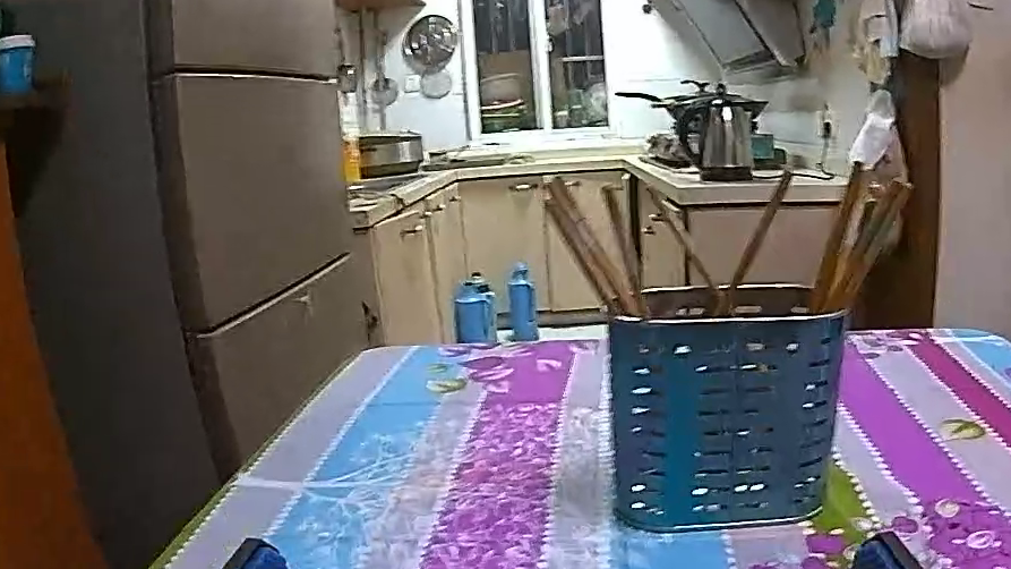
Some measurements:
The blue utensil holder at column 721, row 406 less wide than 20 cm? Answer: Yes.
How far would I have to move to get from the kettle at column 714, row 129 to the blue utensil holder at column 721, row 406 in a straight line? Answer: 159.6 cm.
